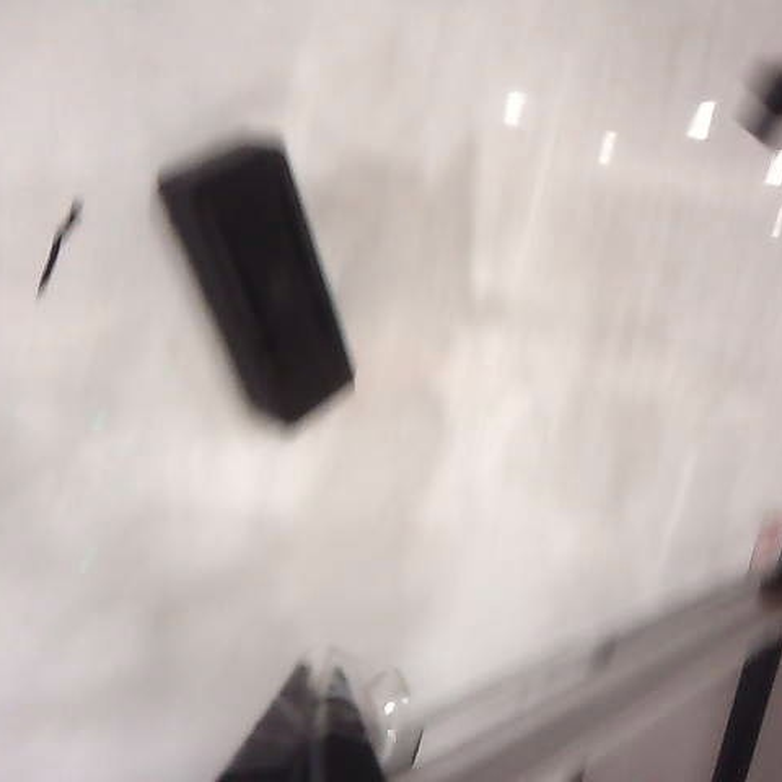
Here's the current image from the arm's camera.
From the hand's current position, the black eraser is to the left.
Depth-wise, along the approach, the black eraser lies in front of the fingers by 24 cm.
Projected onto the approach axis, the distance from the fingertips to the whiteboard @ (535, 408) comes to 39 cm.
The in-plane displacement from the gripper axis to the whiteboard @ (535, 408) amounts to 11 cm right and 19 cm down.
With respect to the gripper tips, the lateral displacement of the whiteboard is 11 cm right.
